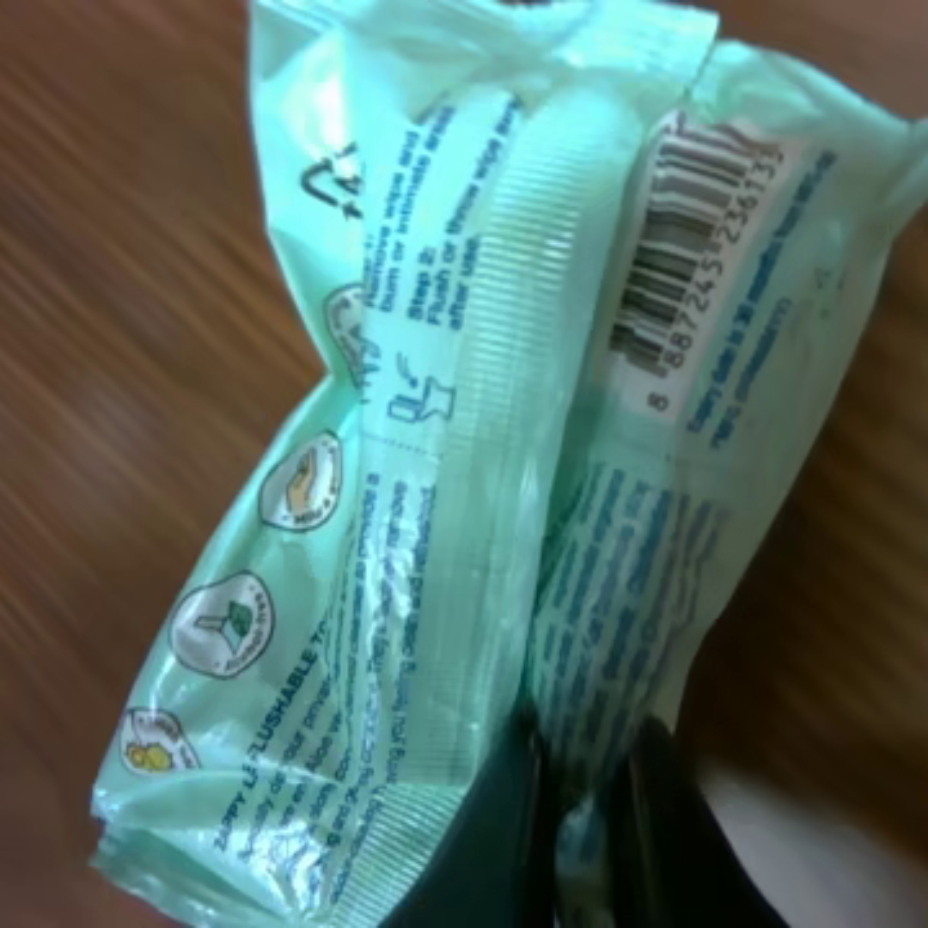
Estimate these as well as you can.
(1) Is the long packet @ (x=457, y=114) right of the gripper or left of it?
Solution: It's left for the long packet @ (x=457, y=114).
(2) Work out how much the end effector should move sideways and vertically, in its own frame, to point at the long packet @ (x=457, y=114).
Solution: It's 1.3 cm left and 6.8 cm up.
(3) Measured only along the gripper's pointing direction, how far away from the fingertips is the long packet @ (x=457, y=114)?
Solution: Something like 2.1 cm.
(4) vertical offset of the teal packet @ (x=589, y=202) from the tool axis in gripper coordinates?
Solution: It's 6.0 cm up.
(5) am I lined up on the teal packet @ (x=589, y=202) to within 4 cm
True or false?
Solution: False
